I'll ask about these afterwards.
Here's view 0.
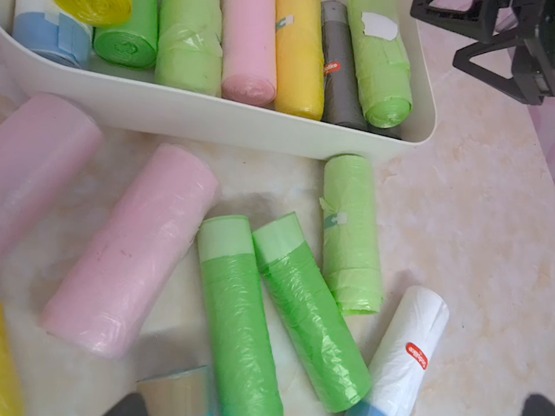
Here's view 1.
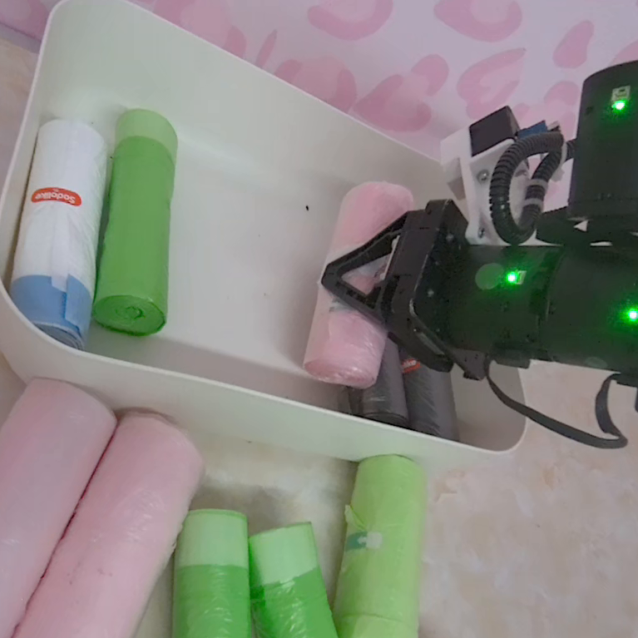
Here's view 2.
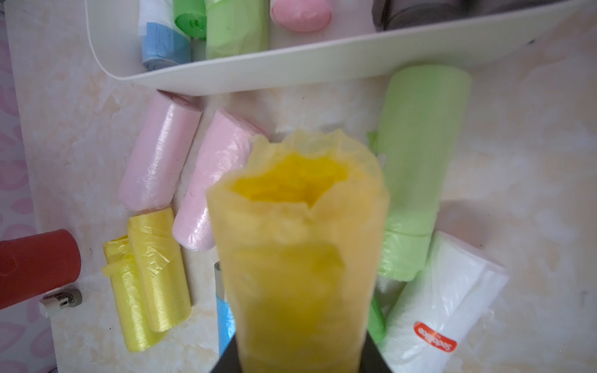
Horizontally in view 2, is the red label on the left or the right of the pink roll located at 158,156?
Right
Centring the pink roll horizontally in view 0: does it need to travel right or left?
Right
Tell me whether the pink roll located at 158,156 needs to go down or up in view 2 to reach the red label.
Down
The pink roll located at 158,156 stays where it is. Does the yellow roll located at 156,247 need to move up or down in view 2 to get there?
Up
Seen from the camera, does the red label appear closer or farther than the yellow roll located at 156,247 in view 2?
Closer
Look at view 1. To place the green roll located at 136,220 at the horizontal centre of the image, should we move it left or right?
Right
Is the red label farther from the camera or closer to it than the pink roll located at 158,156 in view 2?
Closer
